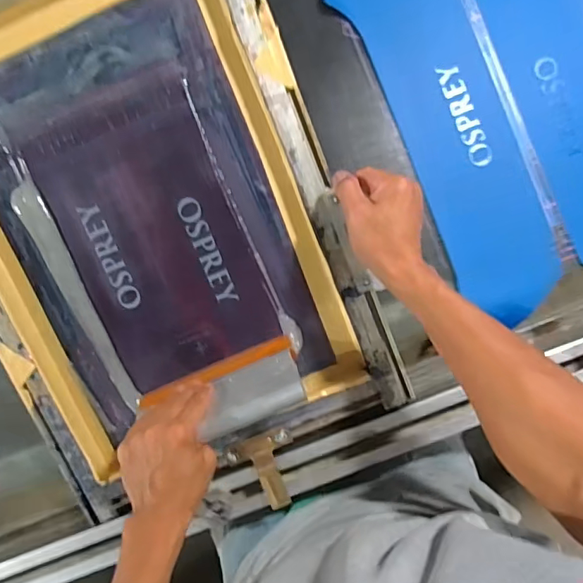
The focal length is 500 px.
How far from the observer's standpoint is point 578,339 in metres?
0.59

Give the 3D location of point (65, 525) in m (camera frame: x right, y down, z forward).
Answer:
(-0.290, 0.302, 0.600)

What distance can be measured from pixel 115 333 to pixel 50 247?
0.12 m

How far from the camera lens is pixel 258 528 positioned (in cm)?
61.8

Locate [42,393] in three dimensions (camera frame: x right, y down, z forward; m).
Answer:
(-0.293, 0.121, 0.560)

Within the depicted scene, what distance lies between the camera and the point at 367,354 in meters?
0.58

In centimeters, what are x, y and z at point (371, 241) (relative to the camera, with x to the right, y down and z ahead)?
(7.4, -4.5, 47.9)

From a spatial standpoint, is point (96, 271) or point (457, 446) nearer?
point (96, 271)

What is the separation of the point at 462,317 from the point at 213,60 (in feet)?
1.23

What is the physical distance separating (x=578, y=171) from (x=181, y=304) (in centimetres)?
49.5

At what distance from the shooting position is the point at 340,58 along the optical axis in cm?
62.4

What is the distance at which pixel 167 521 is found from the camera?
0.43 meters

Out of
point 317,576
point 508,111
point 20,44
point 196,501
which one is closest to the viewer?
point 317,576

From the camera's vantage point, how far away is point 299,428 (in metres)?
0.58

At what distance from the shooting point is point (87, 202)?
1.834 ft

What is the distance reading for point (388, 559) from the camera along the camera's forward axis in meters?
0.35

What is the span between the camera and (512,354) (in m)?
0.42

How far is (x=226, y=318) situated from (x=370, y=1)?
41.5 centimetres

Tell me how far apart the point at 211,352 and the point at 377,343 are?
0.20 m

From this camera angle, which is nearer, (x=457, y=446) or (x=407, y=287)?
(x=407, y=287)

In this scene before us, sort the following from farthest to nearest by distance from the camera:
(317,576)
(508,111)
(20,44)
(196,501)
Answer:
1. (508,111)
2. (20,44)
3. (196,501)
4. (317,576)

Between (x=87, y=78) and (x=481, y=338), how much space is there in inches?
19.07
